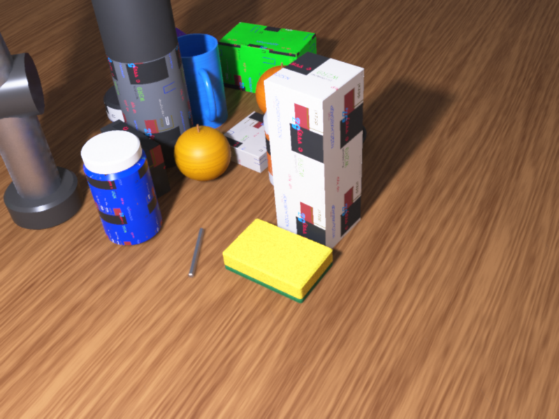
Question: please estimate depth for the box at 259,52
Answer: Maybe 909 mm.

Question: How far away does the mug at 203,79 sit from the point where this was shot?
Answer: Close to 815 mm.

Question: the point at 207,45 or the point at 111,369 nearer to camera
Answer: That would be the point at 111,369.

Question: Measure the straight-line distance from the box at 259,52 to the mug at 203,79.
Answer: Somewhere around 131 mm.

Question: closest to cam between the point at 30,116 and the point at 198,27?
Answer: Looks like the point at 30,116.

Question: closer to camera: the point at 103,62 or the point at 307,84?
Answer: It's the point at 307,84.

